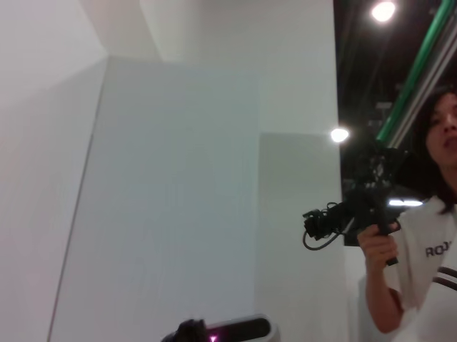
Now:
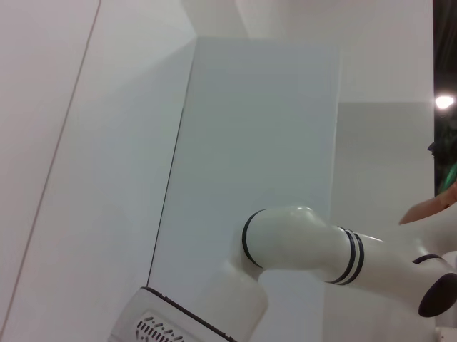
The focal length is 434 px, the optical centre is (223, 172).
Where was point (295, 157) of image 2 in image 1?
[218, 188]
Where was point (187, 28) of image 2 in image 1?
[96, 45]
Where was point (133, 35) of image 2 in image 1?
[32, 48]
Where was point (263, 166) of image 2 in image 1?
[183, 199]
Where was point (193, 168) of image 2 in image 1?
[103, 202]
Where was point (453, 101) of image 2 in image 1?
[348, 135]
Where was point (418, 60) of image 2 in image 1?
[324, 93]
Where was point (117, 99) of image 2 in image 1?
[10, 122]
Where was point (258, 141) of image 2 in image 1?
[178, 171]
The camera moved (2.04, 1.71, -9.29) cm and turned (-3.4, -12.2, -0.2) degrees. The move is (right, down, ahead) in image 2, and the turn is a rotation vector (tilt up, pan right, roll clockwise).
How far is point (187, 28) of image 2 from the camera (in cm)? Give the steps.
Same point in image 1: (96, 45)
Lens distortion: small
Without the rotation = (96, 45) rotated by (3.4, 12.2, 0.2) degrees = (191, 22)
Shift in y = 22 − 28 = -6 px, too small to triangulate
Depth by eye ≈ 113.8 cm
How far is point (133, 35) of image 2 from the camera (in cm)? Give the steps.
Same point in image 1: (32, 48)
Lens distortion: small
Without the rotation = (32, 48) rotated by (3.4, 12.2, 0.2) degrees = (132, 28)
Shift in y = 28 − 35 = -7 px, too small to triangulate
Depth by eye ≈ 88.4 cm
